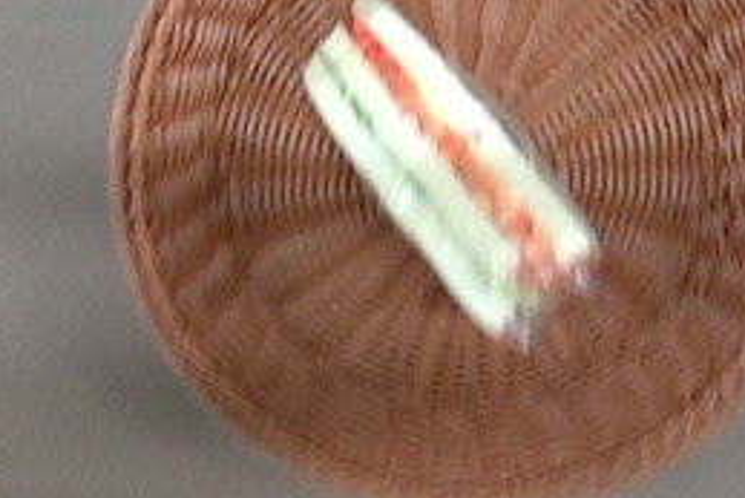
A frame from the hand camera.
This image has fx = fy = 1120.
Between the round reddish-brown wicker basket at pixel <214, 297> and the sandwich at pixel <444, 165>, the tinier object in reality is the sandwich.
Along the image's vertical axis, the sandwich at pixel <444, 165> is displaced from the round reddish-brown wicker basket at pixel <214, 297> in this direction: up.
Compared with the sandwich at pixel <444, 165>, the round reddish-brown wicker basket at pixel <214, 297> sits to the left in the photo.
